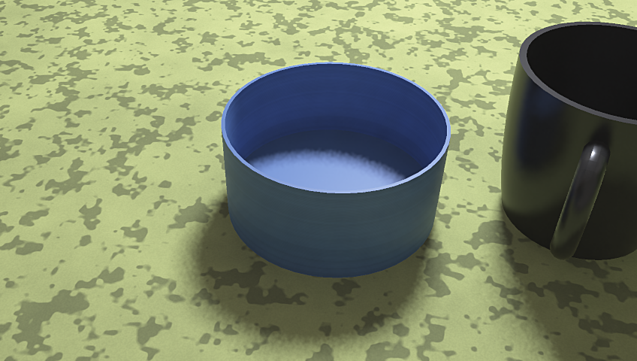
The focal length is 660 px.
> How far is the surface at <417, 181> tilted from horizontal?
89°
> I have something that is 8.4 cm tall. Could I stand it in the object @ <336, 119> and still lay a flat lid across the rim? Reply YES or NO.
NO
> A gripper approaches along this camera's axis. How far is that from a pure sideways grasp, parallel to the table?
39°
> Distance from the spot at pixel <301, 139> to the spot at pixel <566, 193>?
13.7 cm
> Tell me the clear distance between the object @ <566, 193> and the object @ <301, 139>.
2.6 cm
